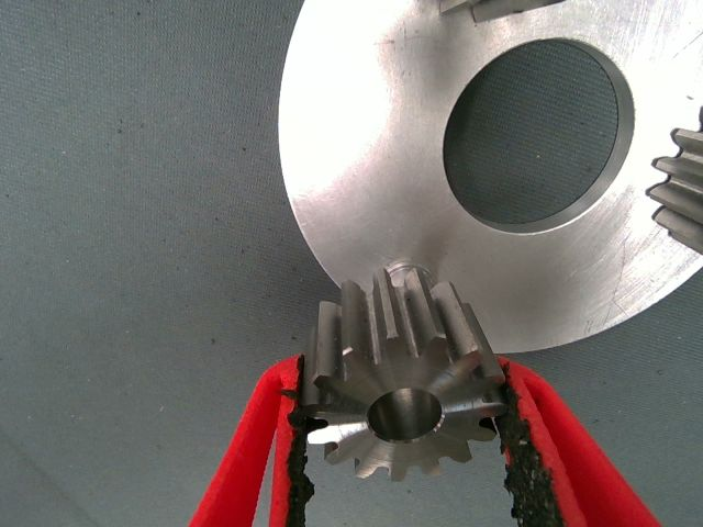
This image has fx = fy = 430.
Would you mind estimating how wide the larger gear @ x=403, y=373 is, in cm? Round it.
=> 4 centimeters
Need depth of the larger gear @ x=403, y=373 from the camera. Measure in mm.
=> 80 millimeters
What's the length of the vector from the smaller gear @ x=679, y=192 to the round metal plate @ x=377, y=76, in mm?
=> 89 millimeters
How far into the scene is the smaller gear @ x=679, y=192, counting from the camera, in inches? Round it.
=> 5 inches
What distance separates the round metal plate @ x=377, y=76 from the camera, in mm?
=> 110 millimeters
